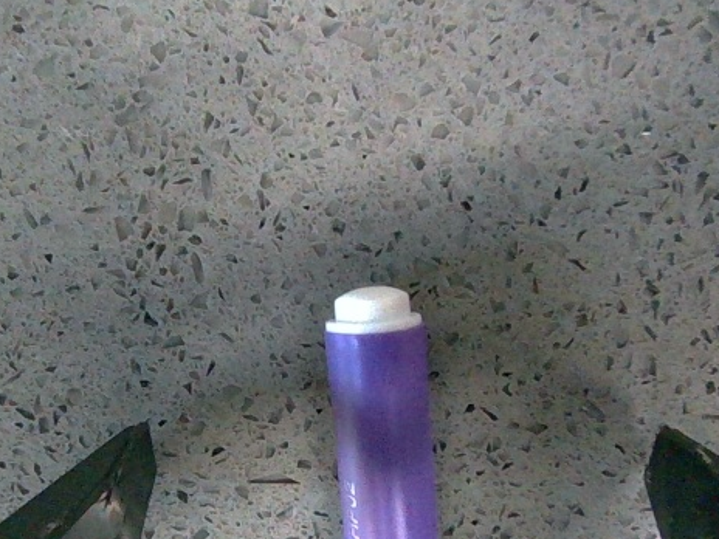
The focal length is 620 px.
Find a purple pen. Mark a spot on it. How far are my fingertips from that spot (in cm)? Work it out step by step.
Where the fingertips would meet: pixel (391, 452), depth ≈ 10.2 cm
Purple pen: pixel (377, 339), depth ≈ 9.2 cm
Ahead = object depth − fingertip depth = 9.2 − 10.2 = -1.0 cm
Right of the fingertips ≈ -0.3 cm
Down from the fingertips ≈ -1.9 cm
Distance = √(ahead² + right² + down²) = √((-1.0)² + (-0.3)² + (-1.9)²) = 2.2 cm
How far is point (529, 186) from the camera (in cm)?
10.3
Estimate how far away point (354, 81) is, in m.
0.102
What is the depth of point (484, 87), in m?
0.102
